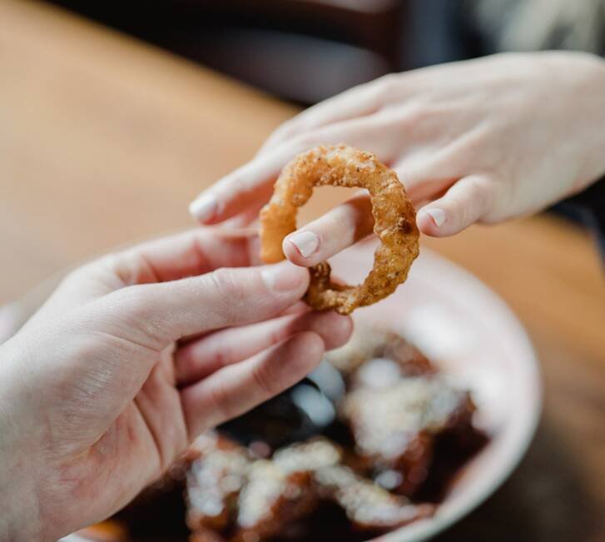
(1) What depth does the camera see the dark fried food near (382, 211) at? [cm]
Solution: Roughly 42.8 cm from the viewpoint.
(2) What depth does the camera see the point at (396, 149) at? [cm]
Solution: Roughly 51.4 cm from the viewpoint.
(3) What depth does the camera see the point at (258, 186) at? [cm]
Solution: Roughly 49.9 cm from the viewpoint.
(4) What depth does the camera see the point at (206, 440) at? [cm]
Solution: Roughly 53.9 cm from the viewpoint.
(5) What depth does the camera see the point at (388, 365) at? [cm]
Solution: Roughly 58.2 cm from the viewpoint.
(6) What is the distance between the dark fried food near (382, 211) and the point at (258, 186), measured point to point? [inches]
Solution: About 3.5 in.
